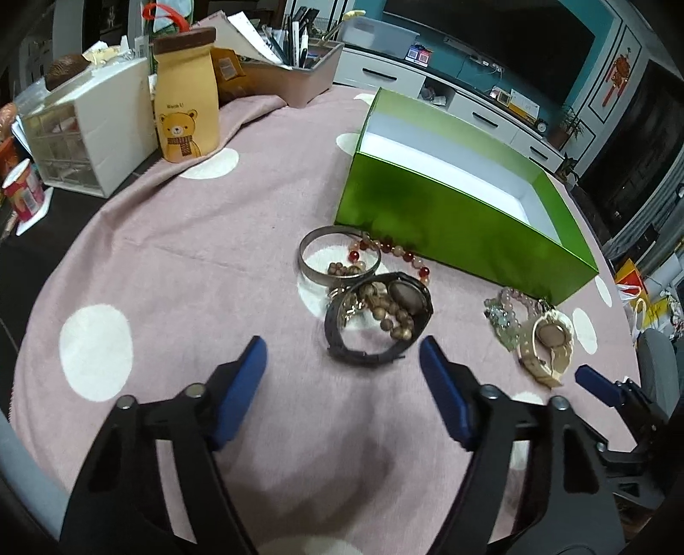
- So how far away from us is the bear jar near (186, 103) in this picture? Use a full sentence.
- Along the camera's viewing axis, the bear jar near (186, 103) is 17.6 cm out.
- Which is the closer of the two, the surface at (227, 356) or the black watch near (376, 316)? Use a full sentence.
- In the comparison between the surface at (227, 356) and the black watch near (376, 316), the closer to the camera is the surface at (227, 356).
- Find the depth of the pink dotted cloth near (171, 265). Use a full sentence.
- The camera is separated from the pink dotted cloth near (171, 265) by 16.1 cm.
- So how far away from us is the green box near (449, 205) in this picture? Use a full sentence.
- From the lens, the green box near (449, 205) is about 17.2 cm away.
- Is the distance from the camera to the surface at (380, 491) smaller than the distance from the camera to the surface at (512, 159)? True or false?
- True.
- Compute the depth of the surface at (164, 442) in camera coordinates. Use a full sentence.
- The surface at (164, 442) has a depth from the camera of 9.9 cm.
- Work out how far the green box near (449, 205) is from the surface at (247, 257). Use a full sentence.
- As the crow flies, the green box near (449, 205) to the surface at (247, 257) is 14.9 cm.
